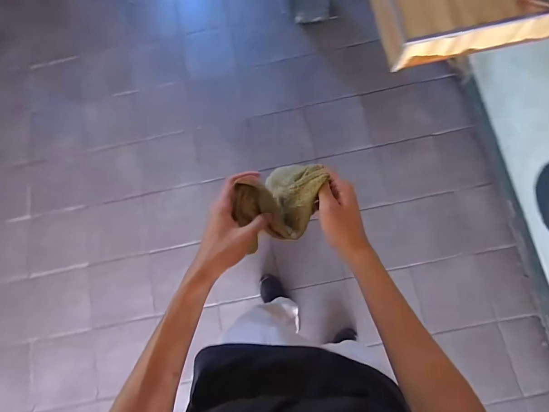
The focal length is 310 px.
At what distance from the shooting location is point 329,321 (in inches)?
55.78

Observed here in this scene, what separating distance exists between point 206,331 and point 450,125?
1.438 metres

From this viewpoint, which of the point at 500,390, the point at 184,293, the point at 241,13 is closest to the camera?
the point at 184,293

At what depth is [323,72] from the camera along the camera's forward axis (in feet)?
5.090

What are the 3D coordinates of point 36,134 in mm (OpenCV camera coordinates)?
(-1245, -372, 1650)

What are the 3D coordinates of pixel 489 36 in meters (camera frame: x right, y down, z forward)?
(0.569, -0.448, 0.834)

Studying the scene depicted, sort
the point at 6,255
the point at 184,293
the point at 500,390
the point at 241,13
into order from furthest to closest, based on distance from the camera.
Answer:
1. the point at 241,13
2. the point at 6,255
3. the point at 500,390
4. the point at 184,293

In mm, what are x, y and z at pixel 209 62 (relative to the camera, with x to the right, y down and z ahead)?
(-347, -769, 1691)

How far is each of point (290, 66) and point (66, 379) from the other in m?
1.806

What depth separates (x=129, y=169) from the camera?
155.1 cm

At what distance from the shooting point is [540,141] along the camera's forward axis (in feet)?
3.780

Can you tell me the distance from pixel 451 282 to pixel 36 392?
6.147ft

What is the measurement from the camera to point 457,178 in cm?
142.2

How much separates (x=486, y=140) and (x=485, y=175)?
150 millimetres

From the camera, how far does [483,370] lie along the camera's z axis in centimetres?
132.9

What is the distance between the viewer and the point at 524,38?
84.9 centimetres

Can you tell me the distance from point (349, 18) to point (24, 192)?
1.812 metres

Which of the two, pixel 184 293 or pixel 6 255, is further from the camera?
pixel 6 255

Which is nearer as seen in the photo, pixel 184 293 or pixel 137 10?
pixel 184 293

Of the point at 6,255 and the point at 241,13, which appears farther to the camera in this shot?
the point at 241,13

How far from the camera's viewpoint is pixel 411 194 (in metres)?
1.459

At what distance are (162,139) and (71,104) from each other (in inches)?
21.07

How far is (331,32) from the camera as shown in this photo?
157.4 centimetres
